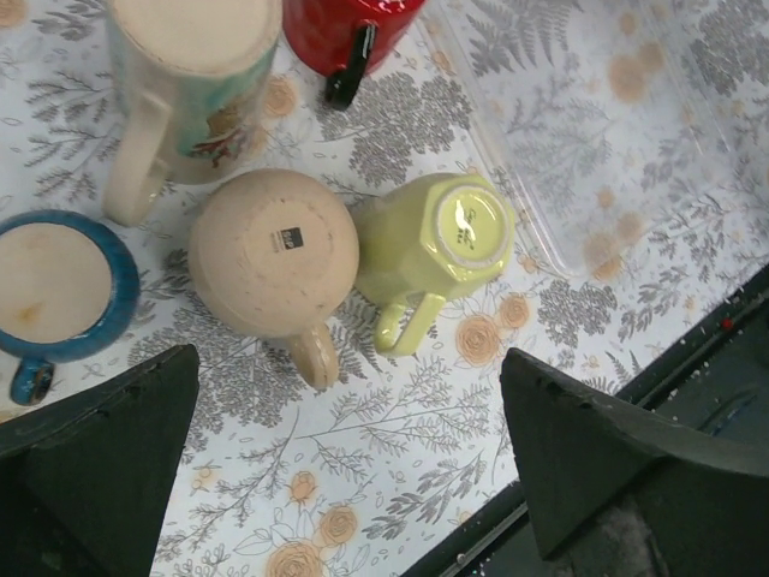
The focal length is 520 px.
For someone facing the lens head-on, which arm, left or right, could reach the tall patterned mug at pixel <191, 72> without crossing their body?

Right

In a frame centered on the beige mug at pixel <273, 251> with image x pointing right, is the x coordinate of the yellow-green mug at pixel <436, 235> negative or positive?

Positive

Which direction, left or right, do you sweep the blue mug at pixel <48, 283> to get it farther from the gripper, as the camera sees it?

Left

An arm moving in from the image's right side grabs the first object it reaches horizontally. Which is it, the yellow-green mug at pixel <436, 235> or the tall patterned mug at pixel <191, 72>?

The yellow-green mug

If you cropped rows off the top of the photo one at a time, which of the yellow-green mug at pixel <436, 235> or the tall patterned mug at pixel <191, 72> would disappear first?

The tall patterned mug

